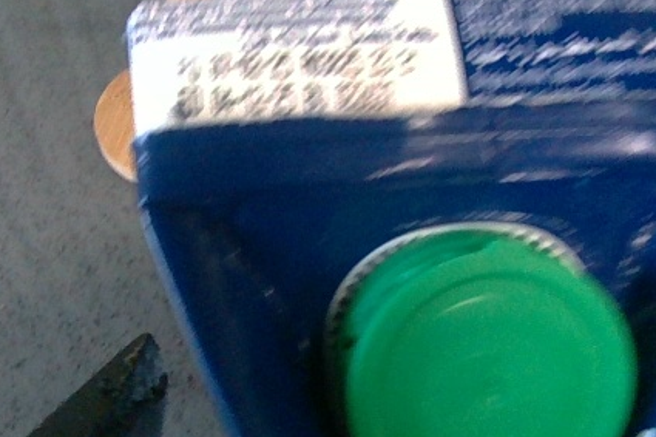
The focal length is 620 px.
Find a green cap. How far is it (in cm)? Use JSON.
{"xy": [483, 365], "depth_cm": 5.6}
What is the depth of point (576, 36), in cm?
6.4
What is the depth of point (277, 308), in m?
0.061
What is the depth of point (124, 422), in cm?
8.0
